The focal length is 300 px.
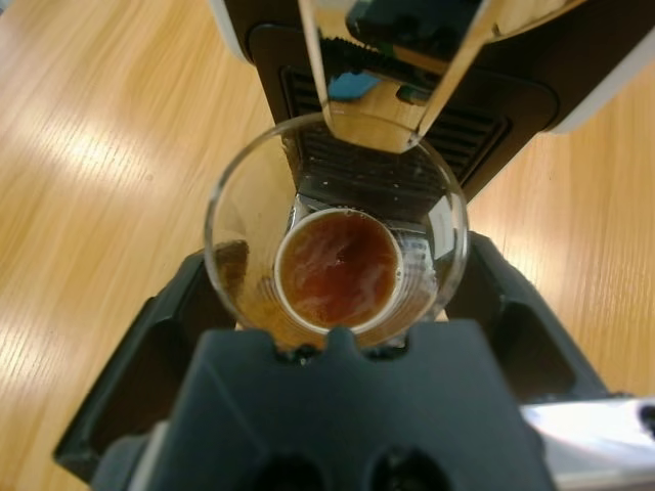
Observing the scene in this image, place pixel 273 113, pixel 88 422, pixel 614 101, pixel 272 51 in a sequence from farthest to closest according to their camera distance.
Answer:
1. pixel 614 101
2. pixel 273 113
3. pixel 272 51
4. pixel 88 422

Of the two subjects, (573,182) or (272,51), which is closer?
(272,51)

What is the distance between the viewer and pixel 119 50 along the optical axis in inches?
9.23

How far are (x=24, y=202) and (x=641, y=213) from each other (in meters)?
0.420

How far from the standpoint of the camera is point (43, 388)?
17.6cm

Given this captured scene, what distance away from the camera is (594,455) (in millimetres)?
43

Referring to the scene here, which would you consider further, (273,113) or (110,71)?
(110,71)

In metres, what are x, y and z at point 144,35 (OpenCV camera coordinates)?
(-0.151, -0.183, 0.237)

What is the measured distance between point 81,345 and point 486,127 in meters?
0.236

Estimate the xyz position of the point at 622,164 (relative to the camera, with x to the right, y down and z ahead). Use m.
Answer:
(0.200, -0.070, 0.206)

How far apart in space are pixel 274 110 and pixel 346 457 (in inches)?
4.30

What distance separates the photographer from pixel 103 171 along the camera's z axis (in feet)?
0.687

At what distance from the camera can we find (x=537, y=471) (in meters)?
0.038

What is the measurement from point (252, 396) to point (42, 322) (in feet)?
0.716

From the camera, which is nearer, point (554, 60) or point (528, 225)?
point (554, 60)

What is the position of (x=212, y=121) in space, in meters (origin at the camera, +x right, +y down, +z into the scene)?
(-0.087, -0.103, 0.218)

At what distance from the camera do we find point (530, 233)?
19.5 cm

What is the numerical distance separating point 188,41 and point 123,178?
0.122m

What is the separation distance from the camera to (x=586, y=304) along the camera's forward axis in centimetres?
18.4

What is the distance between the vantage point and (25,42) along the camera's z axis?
0.240 metres

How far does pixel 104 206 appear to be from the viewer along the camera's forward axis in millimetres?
203

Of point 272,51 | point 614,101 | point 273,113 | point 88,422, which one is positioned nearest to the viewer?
point 88,422

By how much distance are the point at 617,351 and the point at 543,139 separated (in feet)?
0.474
